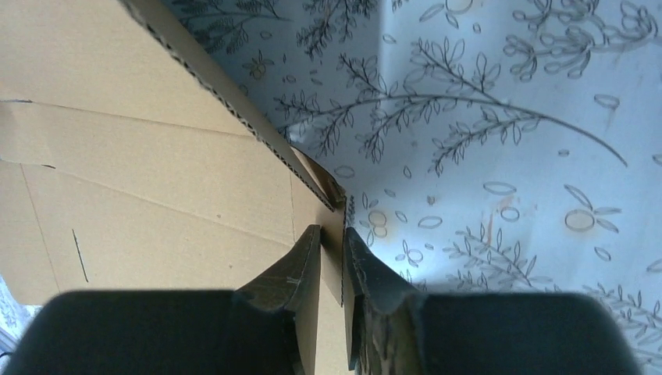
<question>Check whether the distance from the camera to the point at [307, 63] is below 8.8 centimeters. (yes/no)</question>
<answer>No</answer>
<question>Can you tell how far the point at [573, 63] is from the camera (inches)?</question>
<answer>4.3 inches</answer>
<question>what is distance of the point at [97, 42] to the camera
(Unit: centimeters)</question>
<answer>21.2 centimeters</answer>
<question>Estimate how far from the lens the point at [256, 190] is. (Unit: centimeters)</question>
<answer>18.6 centimeters</answer>
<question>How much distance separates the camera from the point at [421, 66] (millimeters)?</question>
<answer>130 millimeters</answer>
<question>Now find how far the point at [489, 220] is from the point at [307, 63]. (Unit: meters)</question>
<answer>0.103 meters</answer>
